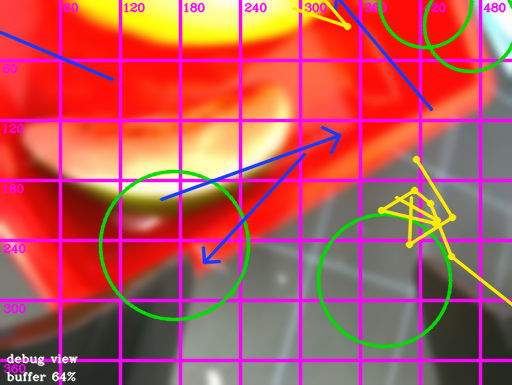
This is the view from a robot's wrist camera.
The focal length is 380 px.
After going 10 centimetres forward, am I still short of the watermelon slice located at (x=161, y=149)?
No
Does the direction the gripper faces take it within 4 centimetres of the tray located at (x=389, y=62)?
No
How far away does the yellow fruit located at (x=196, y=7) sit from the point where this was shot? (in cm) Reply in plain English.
Depth: 18.9 centimetres.
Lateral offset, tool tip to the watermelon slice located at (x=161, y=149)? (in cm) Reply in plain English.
Something like 7.9 centimetres to the left.
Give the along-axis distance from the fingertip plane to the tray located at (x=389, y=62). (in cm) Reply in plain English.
I'd say 21.4 centimetres.
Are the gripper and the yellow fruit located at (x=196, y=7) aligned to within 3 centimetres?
No
